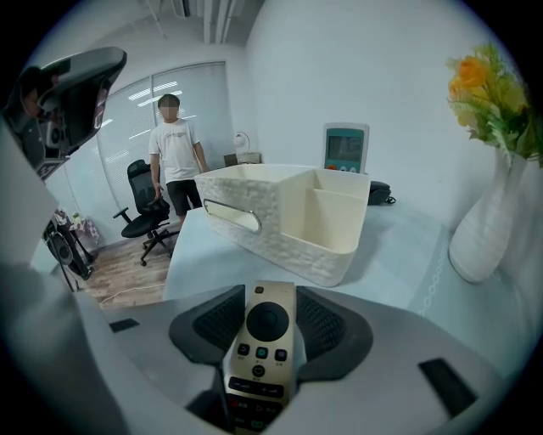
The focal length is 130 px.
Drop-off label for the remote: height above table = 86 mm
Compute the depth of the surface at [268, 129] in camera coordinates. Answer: I'd estimate 1124 millimetres.
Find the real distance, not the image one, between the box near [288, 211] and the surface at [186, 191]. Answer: Just about 1482 millimetres.
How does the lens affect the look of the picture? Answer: It is a wide fisheye view, with curved distortion and dark corners.
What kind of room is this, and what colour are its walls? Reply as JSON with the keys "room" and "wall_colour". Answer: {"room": "office", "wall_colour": "white"}
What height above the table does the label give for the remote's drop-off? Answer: 86 mm
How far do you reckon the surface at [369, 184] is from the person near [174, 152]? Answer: Around 1511 millimetres, point to point.
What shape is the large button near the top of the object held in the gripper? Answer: Round, like a ring
